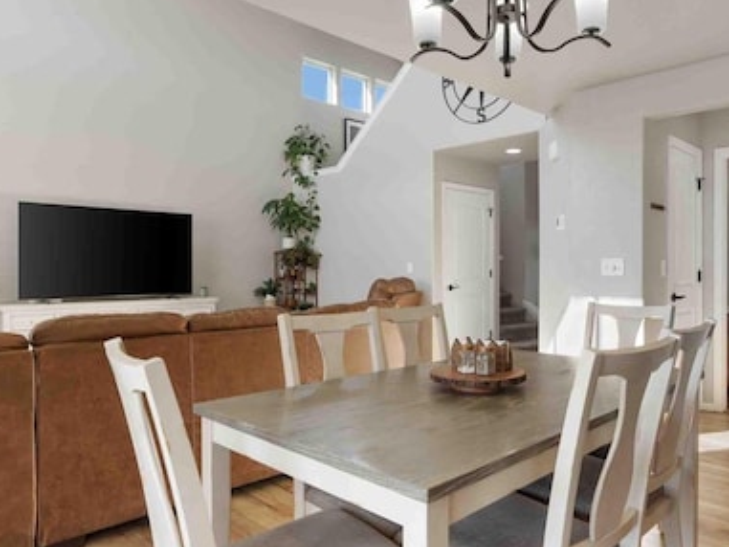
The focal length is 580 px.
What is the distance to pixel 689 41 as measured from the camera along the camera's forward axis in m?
2.93

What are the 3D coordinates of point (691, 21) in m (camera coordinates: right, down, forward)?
(1.60, -1.23, 2.71)

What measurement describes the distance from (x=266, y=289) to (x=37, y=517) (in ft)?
16.7

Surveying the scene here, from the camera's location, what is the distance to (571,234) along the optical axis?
396 centimetres

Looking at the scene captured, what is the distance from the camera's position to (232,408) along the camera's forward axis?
1.56 meters

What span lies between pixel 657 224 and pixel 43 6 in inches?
239

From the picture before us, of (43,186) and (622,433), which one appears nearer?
(622,433)

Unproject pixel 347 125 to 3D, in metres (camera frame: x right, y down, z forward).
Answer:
(-0.19, -2.12, 8.64)

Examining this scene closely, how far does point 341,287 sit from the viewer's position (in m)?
7.03

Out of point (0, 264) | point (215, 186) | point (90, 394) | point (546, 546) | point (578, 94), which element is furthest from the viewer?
point (215, 186)

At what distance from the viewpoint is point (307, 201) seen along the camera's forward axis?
24.6ft

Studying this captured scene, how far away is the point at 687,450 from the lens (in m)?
1.82

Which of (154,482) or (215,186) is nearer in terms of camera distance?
(154,482)

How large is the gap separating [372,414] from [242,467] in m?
1.55

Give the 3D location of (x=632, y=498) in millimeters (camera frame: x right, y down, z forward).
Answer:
(646, 542, 1295)

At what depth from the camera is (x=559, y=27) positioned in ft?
9.32

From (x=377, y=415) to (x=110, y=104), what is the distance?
20.3 feet

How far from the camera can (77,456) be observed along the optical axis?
2.37 metres

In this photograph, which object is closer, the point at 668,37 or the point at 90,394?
the point at 90,394

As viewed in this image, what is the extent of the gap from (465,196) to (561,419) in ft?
16.4

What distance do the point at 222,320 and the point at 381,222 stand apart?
385cm

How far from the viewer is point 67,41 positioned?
6407 millimetres

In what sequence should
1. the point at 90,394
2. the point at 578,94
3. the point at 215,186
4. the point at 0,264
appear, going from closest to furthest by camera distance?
the point at 90,394, the point at 578,94, the point at 0,264, the point at 215,186
